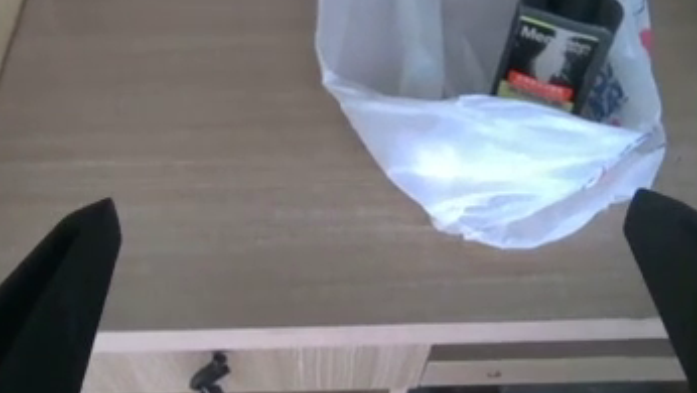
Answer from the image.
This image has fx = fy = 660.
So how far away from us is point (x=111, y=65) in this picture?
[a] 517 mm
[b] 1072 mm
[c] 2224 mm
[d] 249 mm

a

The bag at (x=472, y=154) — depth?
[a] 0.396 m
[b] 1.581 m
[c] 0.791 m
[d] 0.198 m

a

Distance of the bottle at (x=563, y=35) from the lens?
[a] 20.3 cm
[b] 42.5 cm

b

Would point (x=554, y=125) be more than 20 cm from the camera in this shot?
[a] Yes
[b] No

a

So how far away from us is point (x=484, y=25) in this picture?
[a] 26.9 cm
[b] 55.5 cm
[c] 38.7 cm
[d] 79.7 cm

b

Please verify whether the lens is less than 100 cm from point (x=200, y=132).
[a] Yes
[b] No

a

